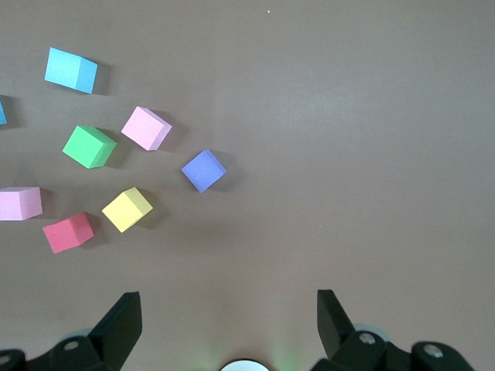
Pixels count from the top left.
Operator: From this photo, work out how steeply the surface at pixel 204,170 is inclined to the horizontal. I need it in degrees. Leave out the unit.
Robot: 2
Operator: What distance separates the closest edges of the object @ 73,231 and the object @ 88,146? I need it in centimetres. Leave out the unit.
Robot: 10.9
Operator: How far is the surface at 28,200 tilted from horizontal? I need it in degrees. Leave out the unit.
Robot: 81
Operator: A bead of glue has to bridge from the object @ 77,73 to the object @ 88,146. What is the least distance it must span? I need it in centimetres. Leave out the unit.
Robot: 6.8
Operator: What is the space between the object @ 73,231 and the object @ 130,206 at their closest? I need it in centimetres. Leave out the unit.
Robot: 6.6
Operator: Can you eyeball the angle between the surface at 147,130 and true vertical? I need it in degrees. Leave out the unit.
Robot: 89
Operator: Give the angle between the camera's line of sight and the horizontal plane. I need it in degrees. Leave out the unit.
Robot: 81
